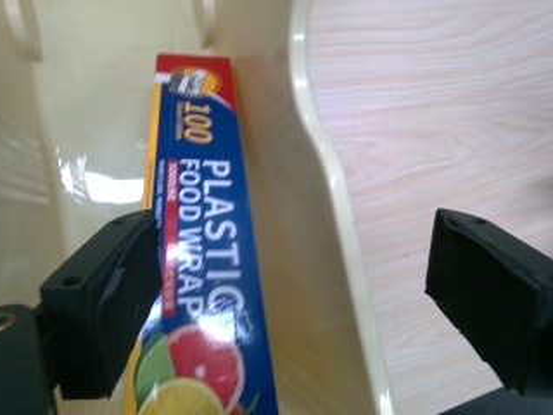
### Does the camera see the spot at (x=140, y=187) from a shorter distance than the spot at (x=310, y=178)?
1) No
2) Yes
1

### How much deeper does the spot at (x=348, y=118) sit in the image than the spot at (x=211, y=197)?
1) 3.2 in
2) 13.5 in
3) 6.5 in
4) 1.5 in
3

### camera to the spot at (x=182, y=25) distance pls
1) 18.5 in
2) 7.8 in
3) 5.0 in
4) 12.0 in
4

### Which is the closer of the two, the spot at (x=536, y=350) or the spot at (x=63, y=64)?
1) the spot at (x=63, y=64)
2) the spot at (x=536, y=350)
2

### What's the as-the-crow-flies distance from the spot at (x=310, y=178) to the spot at (x=348, y=118)?
1) 7.5 in
2) 4.2 in
3) 1.3 in
4) 2.3 in
1

